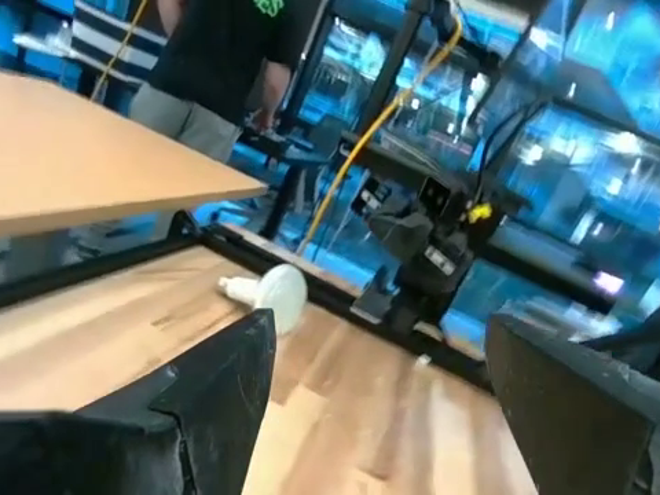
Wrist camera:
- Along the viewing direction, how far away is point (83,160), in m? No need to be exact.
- The depth is 0.76m.
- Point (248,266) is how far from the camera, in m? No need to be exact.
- About 0.76m from the camera.
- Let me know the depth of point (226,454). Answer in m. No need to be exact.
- I'd estimate 0.07m.
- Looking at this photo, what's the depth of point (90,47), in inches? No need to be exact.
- 89in or so.
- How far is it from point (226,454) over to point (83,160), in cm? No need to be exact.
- Somewhere around 81cm.
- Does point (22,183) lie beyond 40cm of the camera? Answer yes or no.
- yes
